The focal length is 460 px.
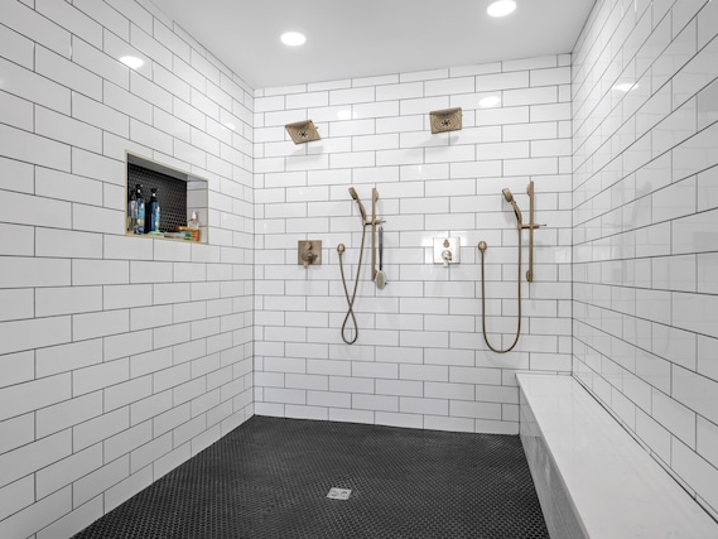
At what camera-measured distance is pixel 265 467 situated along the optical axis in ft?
8.34

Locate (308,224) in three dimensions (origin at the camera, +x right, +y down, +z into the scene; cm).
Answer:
(-37, -33, 336)

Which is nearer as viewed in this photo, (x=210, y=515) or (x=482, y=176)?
(x=210, y=515)

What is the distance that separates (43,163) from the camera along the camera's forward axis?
1733 millimetres

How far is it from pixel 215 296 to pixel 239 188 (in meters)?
0.81

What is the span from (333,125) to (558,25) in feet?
4.92

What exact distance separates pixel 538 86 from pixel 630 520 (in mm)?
2579

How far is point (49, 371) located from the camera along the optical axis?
1760mm

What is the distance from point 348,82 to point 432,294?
1.61 m

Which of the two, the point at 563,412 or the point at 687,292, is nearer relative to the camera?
the point at 687,292

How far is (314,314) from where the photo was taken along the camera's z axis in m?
3.35

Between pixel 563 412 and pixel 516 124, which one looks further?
pixel 516 124

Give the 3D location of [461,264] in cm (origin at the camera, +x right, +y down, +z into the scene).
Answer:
(68, -3, 311)

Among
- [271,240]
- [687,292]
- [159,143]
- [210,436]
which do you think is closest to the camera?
[687,292]

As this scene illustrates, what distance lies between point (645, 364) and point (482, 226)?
152cm

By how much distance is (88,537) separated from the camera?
1866 mm

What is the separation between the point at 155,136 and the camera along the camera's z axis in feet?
7.83

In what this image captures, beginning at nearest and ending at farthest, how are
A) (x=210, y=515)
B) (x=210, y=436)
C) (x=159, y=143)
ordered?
(x=210, y=515) < (x=159, y=143) < (x=210, y=436)

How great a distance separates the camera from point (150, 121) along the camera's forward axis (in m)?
2.35

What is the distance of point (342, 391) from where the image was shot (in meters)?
3.31

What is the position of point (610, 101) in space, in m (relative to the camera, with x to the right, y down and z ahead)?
(1.14, -0.77, 2.16)

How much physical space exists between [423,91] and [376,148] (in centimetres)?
49

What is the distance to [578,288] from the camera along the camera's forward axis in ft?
9.22
